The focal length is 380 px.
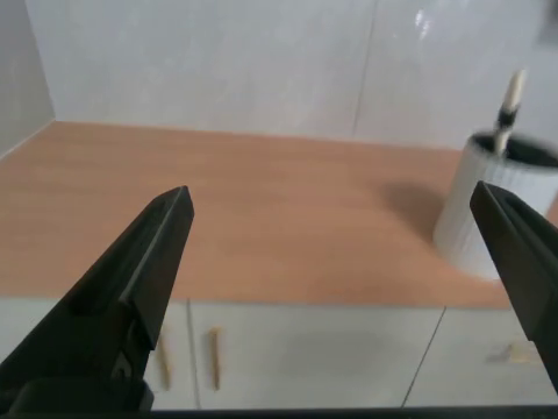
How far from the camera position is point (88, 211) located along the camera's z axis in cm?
67.9

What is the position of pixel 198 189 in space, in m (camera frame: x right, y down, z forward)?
(-0.155, -0.040, 0.751)

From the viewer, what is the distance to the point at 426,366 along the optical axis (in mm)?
671

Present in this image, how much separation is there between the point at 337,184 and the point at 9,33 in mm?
750

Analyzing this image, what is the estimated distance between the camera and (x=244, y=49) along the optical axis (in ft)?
3.046

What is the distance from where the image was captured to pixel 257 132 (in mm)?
1051

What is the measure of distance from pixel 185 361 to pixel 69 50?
782 mm

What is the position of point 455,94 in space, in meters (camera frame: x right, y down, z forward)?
(0.471, -0.306, 0.977)

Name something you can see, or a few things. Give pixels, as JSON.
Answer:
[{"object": "holder", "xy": [464, 221]}]

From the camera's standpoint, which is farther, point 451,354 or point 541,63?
point 541,63

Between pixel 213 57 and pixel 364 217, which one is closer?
pixel 364 217

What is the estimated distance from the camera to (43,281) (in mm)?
537

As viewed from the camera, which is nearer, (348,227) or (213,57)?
(348,227)

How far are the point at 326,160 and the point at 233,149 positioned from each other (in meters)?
0.228

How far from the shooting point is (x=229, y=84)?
0.977 metres

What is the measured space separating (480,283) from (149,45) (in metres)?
0.883

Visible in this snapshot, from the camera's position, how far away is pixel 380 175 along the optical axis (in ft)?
2.845

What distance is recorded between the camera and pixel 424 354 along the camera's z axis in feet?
2.128
